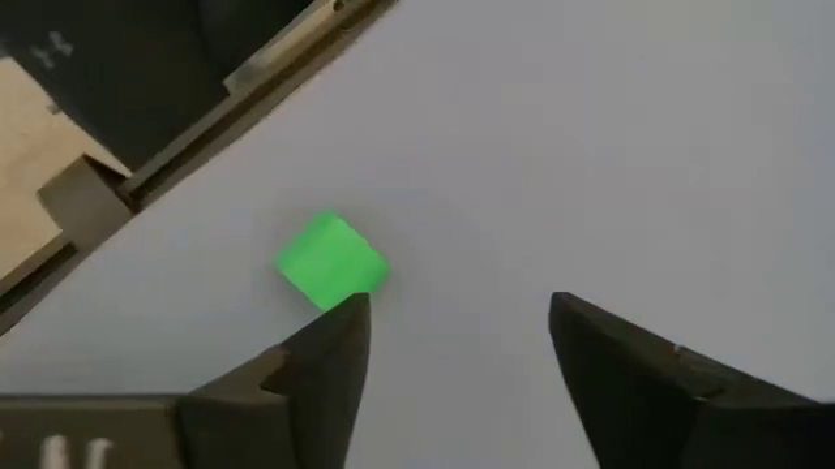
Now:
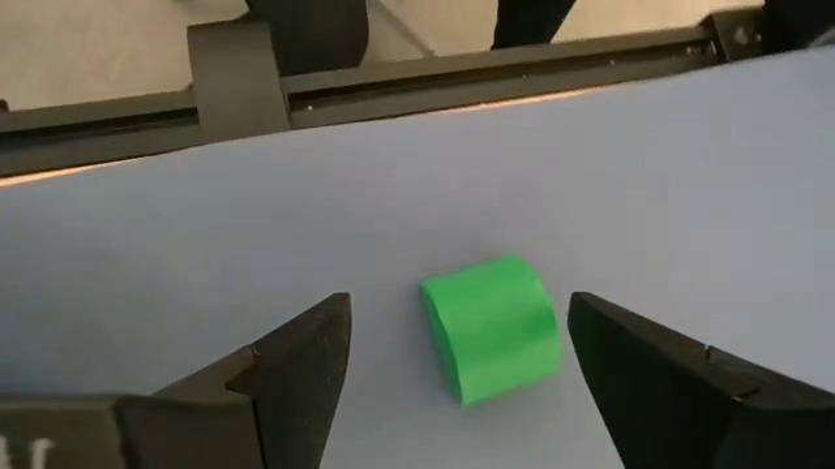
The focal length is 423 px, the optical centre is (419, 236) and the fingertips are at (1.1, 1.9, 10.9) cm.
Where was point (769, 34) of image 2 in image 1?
out of view
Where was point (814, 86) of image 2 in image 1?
out of view
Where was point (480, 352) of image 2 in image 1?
[324, 285]
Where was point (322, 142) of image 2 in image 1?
[161, 212]
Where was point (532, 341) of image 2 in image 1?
[352, 262]
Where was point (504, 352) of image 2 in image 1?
[340, 277]
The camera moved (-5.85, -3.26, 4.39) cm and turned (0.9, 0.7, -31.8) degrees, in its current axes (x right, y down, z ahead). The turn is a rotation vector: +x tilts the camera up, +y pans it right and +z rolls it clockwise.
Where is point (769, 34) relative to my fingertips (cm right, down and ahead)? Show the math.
Same point in image 1: out of view, so can't triangulate
Estimated depth ≈ 16.5 cm
Right of the camera ≈ 13.8 cm
Down from the camera ≈ -8.0 cm
From the fingertips = (right, down, depth) - fingertips = (13.8, -8.0, 16.5) - (1.1, 1.9, 10.9) = (12.7, -9.9, 5.6) cm
Is that point where the fingertips would close? no
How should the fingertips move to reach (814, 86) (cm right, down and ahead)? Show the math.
Same point in image 1: out of view, so can't triangulate
Estimated depth ≈ 17.3 cm
Right of the camera ≈ 16.4 cm
Down from the camera ≈ -6.2 cm
From the fingertips = (right, down, depth) - fingertips = (16.4, -6.2, 17.3) - (1.1, 1.9, 10.9) = (15.3, -8.1, 6.4) cm
Is that point where the fingertips would close? no
